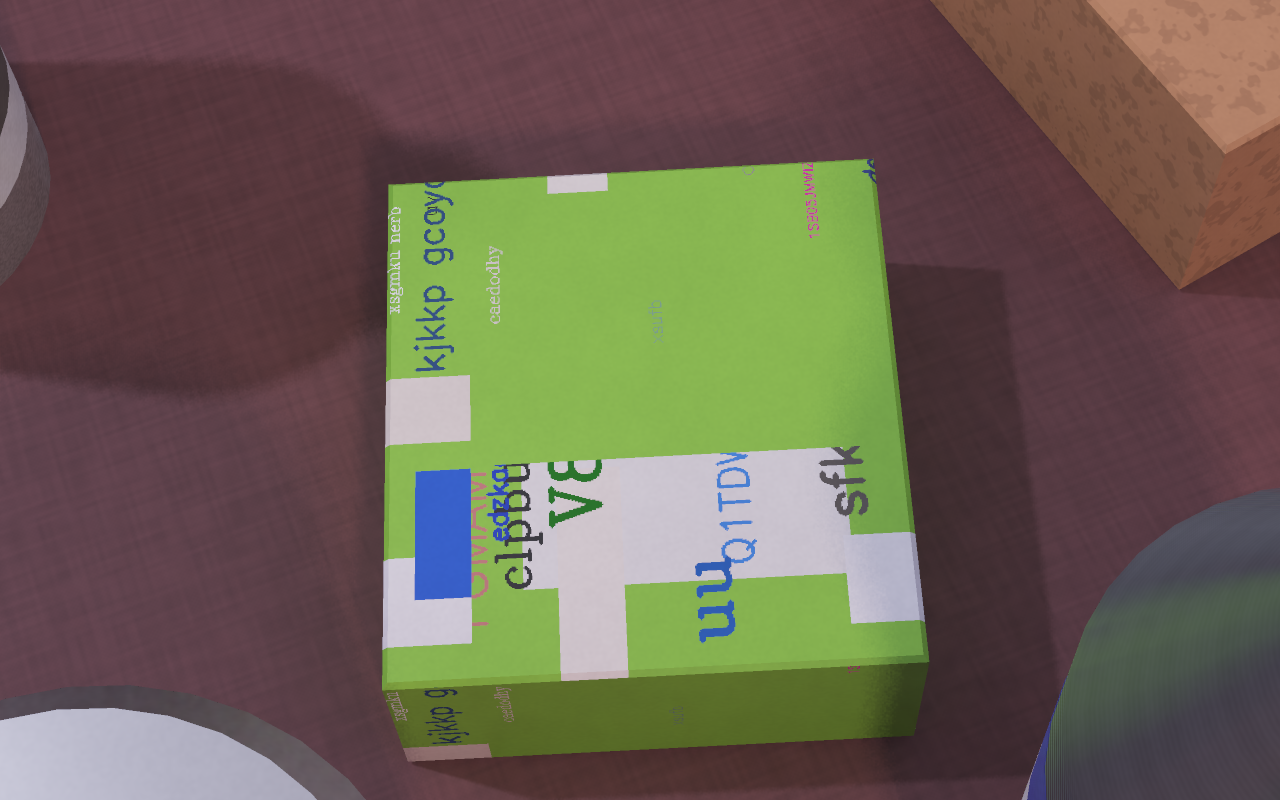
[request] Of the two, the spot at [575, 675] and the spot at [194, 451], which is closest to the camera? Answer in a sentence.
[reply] In the comparison between the spot at [575, 675] and the spot at [194, 451], the closer to the camera is the spot at [575, 675].
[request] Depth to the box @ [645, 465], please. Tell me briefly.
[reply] The camera is separated from the box @ [645, 465] by 32.6cm.
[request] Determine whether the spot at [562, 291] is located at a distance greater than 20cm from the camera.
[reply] Yes.
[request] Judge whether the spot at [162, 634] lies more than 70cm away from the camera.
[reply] No.
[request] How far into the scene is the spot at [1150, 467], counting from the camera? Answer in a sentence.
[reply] The z-distance from the camera to the spot at [1150, 467] is 35.8cm.
